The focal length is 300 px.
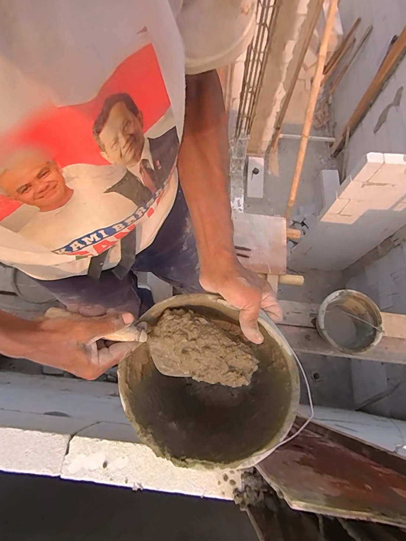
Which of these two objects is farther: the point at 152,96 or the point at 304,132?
the point at 304,132

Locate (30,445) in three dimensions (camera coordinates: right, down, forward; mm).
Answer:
(-345, 351, 589)

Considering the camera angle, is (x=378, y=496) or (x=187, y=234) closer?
(x=378, y=496)

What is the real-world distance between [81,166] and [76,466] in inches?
23.11

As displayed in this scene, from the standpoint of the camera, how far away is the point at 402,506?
14.70 inches

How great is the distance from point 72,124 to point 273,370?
1.415 feet

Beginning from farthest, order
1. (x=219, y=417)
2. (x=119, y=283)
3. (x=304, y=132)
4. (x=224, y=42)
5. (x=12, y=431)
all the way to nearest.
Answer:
(x=304, y=132), (x=119, y=283), (x=12, y=431), (x=219, y=417), (x=224, y=42)

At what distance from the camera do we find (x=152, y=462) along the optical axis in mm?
582

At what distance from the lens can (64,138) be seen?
0.230m

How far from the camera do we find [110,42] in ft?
0.630

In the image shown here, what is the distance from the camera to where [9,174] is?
22.9cm

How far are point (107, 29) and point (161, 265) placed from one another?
483 millimetres

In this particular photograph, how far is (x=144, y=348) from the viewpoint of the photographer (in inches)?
19.01

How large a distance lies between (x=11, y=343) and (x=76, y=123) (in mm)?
260

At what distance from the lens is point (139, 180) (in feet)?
1.033

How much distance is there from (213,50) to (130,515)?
1.262m

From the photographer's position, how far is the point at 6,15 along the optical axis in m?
0.152

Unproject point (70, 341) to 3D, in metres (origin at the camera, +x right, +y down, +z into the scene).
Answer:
(-0.158, 0.085, 0.354)

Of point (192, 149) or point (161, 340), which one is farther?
point (161, 340)

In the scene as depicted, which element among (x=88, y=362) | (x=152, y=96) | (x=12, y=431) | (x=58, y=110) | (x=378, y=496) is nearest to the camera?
(x=58, y=110)

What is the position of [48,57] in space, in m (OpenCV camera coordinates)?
(-0.088, -0.122, 0.175)

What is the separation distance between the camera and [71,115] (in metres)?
0.215

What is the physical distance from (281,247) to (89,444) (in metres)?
1.228
